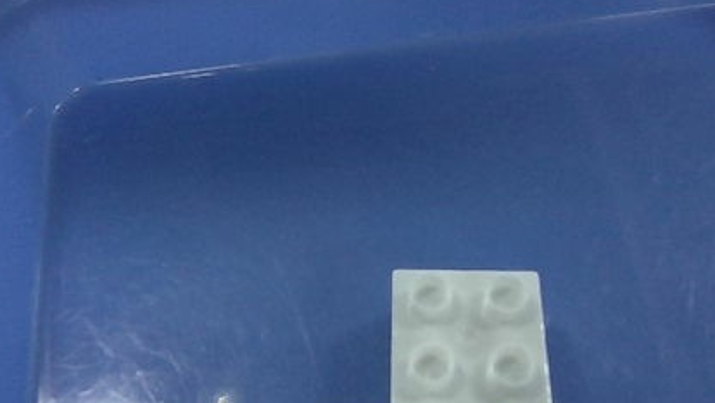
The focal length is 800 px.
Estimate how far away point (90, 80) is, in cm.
23.5
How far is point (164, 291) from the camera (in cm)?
20.0
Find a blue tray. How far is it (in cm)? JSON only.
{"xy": [180, 151], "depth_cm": 22.3}
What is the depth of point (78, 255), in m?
0.206
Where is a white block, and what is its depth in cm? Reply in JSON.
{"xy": [468, 346], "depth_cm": 16.8}
